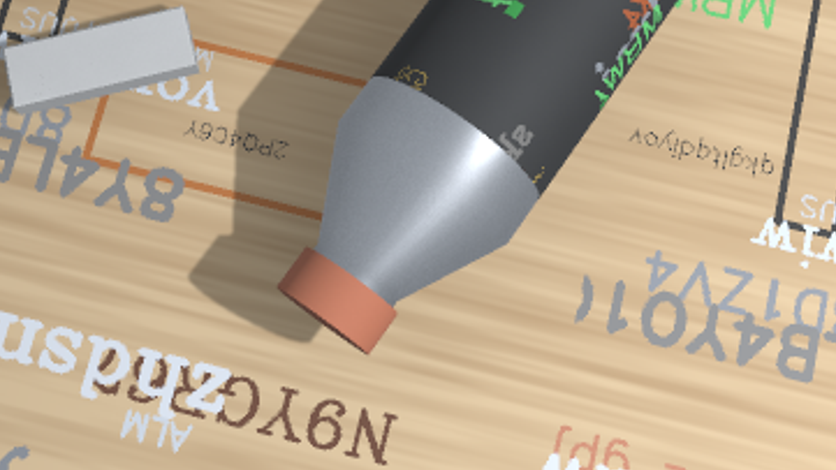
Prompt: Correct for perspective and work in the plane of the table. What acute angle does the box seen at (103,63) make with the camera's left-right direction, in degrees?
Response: Around 14 degrees

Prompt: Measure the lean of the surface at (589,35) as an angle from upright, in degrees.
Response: Around 58 degrees

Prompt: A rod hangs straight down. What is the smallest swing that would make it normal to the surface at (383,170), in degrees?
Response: Around 33 degrees

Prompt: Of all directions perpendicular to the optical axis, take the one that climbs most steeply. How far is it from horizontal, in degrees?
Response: Around 9 degrees

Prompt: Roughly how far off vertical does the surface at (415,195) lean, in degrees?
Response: Around 62 degrees

